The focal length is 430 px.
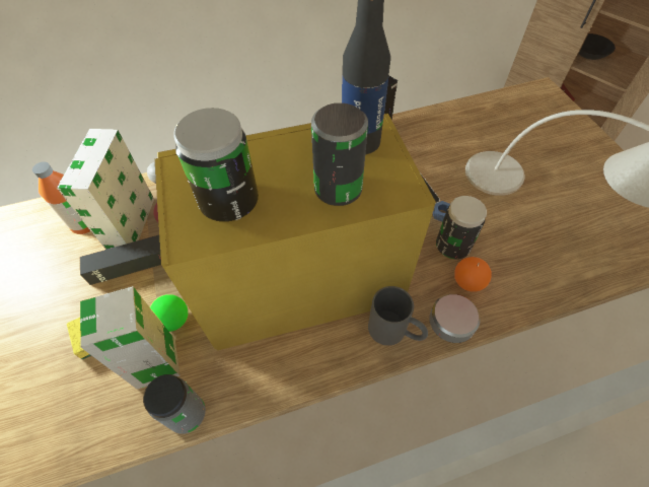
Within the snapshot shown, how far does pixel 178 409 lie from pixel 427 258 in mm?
534

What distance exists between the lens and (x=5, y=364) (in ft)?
2.511

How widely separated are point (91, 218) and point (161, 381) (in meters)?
0.358

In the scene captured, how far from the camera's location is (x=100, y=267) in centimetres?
82.6

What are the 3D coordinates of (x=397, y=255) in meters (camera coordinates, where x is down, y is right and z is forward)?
(0.018, 0.112, 0.664)

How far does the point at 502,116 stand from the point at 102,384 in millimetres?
1084

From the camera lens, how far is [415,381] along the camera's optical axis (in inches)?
60.83

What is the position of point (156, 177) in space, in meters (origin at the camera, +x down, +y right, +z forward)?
(-0.095, -0.239, 0.615)

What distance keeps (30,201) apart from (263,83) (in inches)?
70.22

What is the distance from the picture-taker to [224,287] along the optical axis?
0.608 m

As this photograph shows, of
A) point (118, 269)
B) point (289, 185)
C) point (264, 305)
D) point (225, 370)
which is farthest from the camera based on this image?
point (118, 269)

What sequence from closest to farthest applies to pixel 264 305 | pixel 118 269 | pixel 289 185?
1. pixel 289 185
2. pixel 264 305
3. pixel 118 269

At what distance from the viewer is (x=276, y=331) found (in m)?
0.774

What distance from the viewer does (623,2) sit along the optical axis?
6.263ft

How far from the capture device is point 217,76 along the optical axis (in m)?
2.565

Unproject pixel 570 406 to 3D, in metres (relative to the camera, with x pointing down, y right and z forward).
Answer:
(0.150, 0.226, 0.396)

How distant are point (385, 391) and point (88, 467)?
1.052m

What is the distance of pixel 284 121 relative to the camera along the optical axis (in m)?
2.335

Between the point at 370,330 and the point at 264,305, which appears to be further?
the point at 370,330

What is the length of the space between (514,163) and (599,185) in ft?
0.637

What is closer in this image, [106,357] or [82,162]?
[106,357]

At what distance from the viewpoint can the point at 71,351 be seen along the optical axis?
77.7 cm

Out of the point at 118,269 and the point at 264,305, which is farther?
the point at 118,269
